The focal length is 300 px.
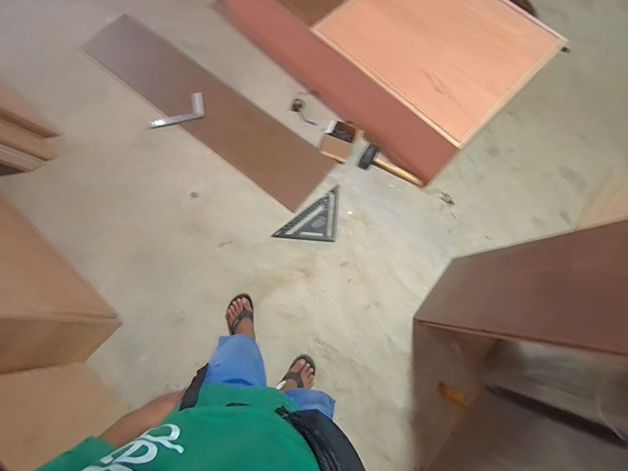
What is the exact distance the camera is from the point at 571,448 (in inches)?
32.99

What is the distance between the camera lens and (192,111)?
1701 mm

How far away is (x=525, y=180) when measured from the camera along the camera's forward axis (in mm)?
1640

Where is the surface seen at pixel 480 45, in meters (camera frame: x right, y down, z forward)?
(0.754, -0.860, 1.368)

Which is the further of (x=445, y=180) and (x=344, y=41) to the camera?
(x=445, y=180)

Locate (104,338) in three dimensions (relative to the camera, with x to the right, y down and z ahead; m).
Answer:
(-0.889, 0.438, 1.299)

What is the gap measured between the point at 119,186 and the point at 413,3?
1.704 meters

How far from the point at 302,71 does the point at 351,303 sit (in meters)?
1.608

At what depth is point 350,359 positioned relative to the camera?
4.382 ft

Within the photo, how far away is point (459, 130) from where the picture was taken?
4.121ft

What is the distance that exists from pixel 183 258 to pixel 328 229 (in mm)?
713

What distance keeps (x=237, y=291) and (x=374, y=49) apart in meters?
1.277

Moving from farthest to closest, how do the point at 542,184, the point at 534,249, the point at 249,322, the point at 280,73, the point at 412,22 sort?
the point at 280,73
the point at 542,184
the point at 412,22
the point at 249,322
the point at 534,249

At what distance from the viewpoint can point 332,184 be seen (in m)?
1.564

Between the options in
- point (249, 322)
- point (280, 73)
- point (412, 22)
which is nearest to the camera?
point (249, 322)

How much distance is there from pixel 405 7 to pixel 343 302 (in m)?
1.419

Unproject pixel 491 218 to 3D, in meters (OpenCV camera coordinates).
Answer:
(0.881, -0.081, 1.495)

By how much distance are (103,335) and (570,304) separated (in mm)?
1631

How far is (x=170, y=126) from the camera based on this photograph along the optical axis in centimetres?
168.2

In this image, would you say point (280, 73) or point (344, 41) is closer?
point (344, 41)

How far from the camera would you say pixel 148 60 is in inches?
62.39

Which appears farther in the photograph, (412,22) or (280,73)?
(280,73)

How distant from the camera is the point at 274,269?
4.698ft
